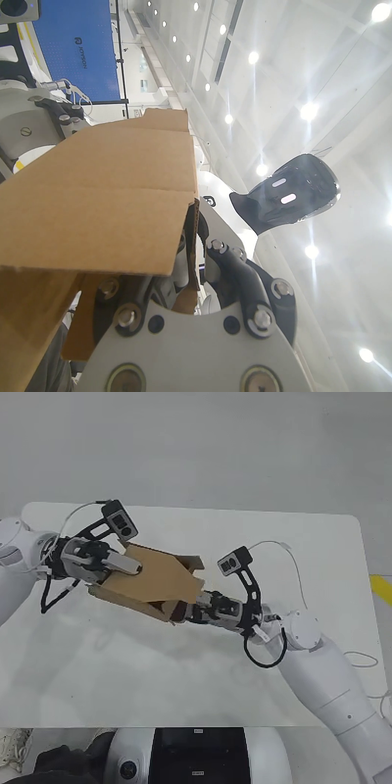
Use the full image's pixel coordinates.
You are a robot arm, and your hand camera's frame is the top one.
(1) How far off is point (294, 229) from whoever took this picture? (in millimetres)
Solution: 4155 mm
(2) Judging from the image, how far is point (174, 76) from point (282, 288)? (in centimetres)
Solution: 794.2 cm
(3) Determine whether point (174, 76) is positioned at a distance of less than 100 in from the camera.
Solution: Nope
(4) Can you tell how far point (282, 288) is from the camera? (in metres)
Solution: 0.071 m
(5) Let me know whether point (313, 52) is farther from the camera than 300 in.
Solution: Nope
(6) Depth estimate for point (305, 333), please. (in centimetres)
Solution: 397.5 cm
